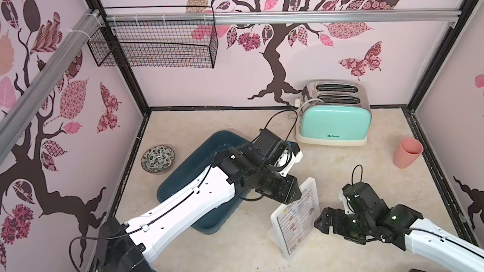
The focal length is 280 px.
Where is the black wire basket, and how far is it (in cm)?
(134, 37), 96.4 cm
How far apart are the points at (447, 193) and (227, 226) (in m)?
0.80
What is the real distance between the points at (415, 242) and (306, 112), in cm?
56.6
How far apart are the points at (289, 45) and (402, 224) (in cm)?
73.8
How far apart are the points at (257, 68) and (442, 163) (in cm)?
81.6
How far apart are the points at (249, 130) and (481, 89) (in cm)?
80.7
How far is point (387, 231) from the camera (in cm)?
58.5
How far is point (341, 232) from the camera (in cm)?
72.3
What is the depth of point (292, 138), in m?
1.12
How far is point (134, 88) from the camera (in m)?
1.14
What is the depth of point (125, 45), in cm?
123.0
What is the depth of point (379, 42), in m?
1.07
